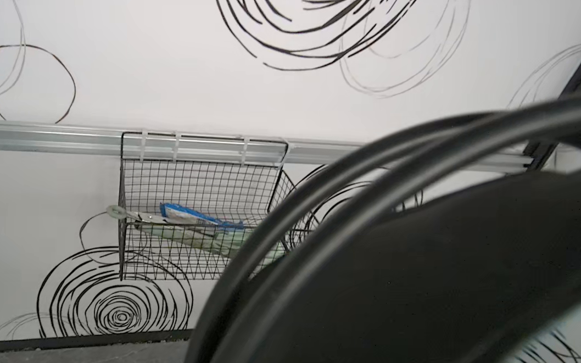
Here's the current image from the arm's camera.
The estimated depth of the point at [127, 338] from the camera is seventy centimetres.
From the viewpoint of this photo, the point at [129, 39] is forty-six centimetres away.
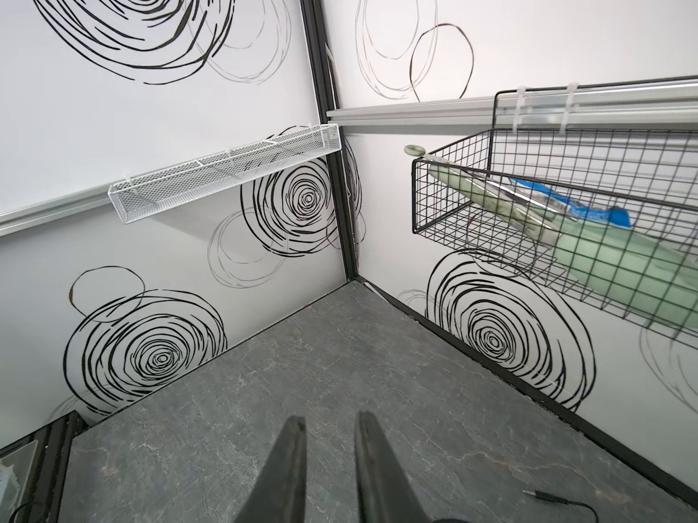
The estimated depth of the point at [454, 108] from the camera is forty-three centimetres.
From the viewpoint of this photo, the point at [164, 178] is fifty-one centimetres away.
